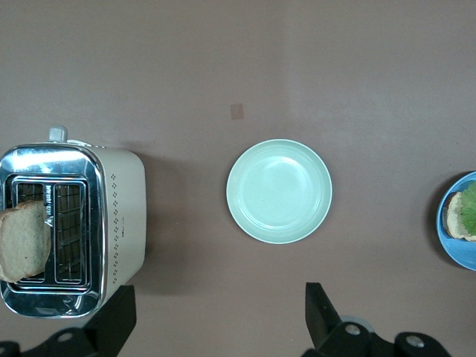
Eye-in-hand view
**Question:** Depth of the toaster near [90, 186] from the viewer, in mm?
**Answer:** 389 millimeters from the camera.

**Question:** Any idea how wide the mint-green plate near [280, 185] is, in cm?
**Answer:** Looks like 20.0 centimeters.

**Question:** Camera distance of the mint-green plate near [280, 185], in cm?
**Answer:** Depth: 55.7 centimeters.

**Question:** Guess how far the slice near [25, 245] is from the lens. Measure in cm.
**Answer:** Somewhere near 38.5 centimeters.

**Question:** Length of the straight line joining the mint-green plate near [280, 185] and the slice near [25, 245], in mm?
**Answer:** Around 412 millimeters, point to point.

